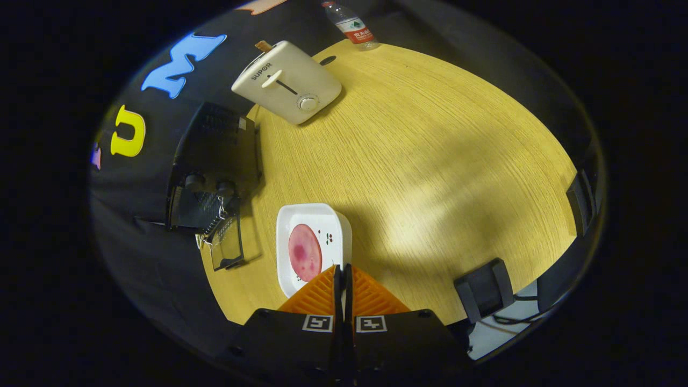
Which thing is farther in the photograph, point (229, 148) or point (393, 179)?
point (229, 148)

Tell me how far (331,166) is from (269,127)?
0.910 feet

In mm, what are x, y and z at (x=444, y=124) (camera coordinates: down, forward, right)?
(-104, 179, 122)

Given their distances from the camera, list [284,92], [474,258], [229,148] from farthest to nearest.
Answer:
[229,148] > [284,92] > [474,258]

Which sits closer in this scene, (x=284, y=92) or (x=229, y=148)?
(x=284, y=92)

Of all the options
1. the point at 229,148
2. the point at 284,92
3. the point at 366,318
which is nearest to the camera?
the point at 366,318

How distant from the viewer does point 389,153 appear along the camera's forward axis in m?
0.208

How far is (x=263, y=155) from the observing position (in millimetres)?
360

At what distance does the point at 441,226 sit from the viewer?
0.155m

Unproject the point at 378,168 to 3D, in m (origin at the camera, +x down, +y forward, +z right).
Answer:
(-0.039, 0.211, 0.036)

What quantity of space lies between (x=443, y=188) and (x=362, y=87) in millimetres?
253

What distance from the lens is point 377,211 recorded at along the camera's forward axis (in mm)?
196

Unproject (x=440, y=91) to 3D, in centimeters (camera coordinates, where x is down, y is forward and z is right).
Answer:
(-18.2, 18.7, 13.9)

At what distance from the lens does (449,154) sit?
17.0 centimetres

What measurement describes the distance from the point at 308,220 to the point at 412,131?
0.183 m

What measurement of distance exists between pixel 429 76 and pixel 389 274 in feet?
1.135

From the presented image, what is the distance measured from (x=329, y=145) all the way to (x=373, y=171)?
9.6 cm

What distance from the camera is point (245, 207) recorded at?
349 millimetres

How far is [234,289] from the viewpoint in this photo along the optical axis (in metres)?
0.315

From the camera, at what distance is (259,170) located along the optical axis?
352 millimetres

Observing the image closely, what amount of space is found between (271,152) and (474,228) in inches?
15.37

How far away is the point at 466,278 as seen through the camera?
0.383ft
